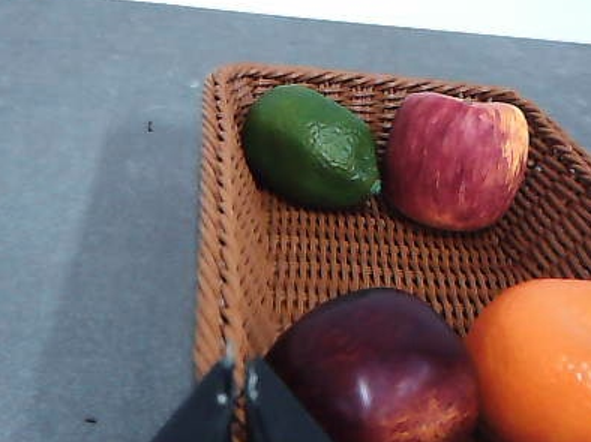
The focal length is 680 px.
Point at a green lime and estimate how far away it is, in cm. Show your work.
Pixel: (308, 149)
Endpoints: (248, 118), (380, 184)
Apparent span = √((380 − 248)² + (184 − 118)²) = 148 px
Actual span ≈ 7.8 cm
Depth = focal length × actual span / apparent span = 680 × 7.8 / 148 = 35.8 cm
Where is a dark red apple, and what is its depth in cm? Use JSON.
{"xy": [374, 363], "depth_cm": 20.0}
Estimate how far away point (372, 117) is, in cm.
41.1
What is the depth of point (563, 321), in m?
0.225
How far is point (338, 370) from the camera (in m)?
0.201
